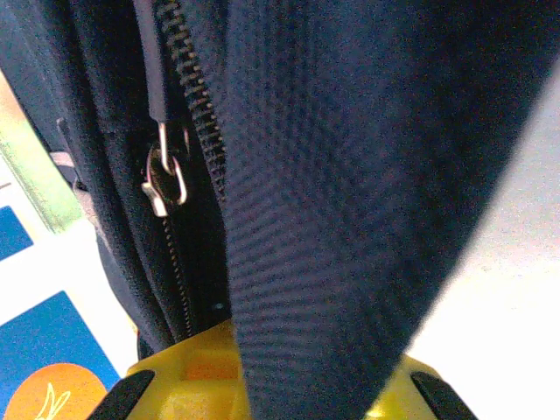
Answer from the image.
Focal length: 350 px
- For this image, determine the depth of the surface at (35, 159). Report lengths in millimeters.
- 448 millimeters.
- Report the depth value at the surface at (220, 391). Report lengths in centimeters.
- 5.9 centimeters.
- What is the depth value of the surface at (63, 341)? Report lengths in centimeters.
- 64.3 centimeters.
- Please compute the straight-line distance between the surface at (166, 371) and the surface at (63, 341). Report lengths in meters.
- 0.730 meters.
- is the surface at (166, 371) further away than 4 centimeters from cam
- Yes.
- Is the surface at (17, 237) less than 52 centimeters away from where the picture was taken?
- No.
